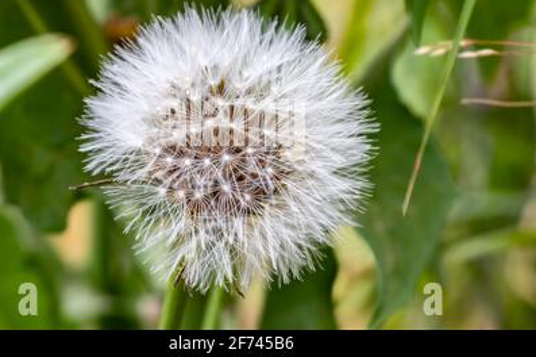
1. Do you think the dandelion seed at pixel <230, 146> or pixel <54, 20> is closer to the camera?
the dandelion seed at pixel <230, 146>
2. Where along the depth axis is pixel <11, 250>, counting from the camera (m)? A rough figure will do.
0.34 m
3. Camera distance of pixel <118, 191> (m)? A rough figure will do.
0.24 m
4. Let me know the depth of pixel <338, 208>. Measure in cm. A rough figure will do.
24 cm
